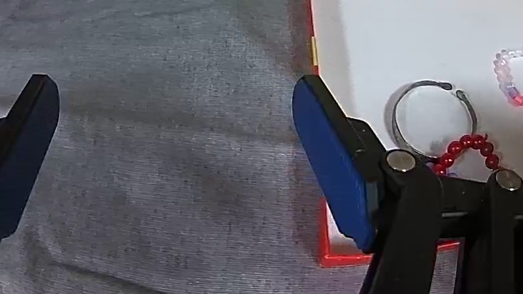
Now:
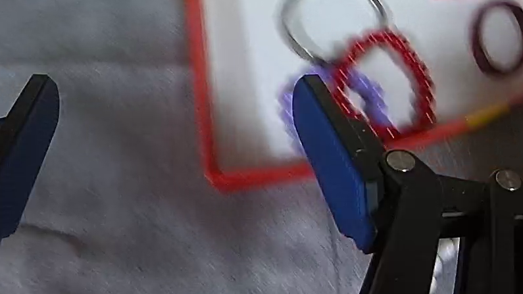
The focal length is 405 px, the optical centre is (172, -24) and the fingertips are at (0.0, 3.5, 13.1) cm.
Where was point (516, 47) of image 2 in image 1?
out of view
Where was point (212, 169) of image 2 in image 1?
[317, 246]
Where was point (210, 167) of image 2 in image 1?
[316, 244]
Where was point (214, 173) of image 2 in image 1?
[318, 251]
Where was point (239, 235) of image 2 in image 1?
out of view
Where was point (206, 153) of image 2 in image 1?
[311, 231]
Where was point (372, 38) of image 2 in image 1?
[466, 143]
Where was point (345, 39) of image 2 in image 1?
[443, 140]
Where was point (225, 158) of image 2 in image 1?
[330, 237]
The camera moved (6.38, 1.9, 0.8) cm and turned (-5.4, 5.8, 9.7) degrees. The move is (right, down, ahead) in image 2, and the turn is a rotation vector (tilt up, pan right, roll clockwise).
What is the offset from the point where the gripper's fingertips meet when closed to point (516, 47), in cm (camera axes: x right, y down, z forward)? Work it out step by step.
In image 1: out of view, so can't triangulate
Estimated depth ≈ 17.1 cm
Right of the camera ≈ 20.3 cm
Down from the camera ≈ 4.2 cm
From the fingertips = (right, down, depth) - fingertips = (20.3, 4.2, 17.1) - (0.0, 3.5, 13.1) = (20.3, 0.7, 4.0) cm
Between the fingers? no
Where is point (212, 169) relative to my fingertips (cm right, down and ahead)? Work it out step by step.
In image 1: (317, 246)
Lens distortion: too large to triangulate
Estimated depth ≈ 17.2 cm
Right of the camera ≈ 1.9 cm
Down from the camera ≈ 9.0 cm
From the fingertips = (right, down, depth) - fingertips = (1.9, 9.0, 17.2) - (0.0, 3.5, 13.1) = (1.9, 5.5, 4.1) cm
Between the fingers? no
